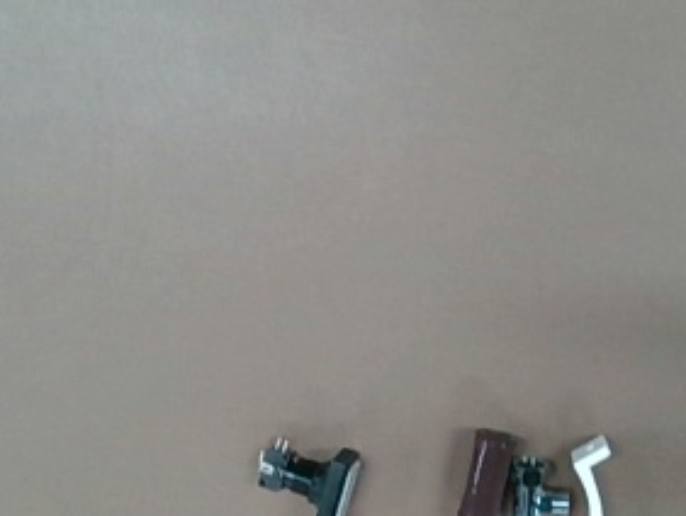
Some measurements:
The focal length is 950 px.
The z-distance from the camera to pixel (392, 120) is 24.0 inches.
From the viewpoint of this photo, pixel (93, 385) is 25.4 inches away.
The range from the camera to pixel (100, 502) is 25.8 inches.
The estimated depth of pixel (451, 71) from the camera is 23.8 inches.
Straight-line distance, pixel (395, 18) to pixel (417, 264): 6.1 inches.
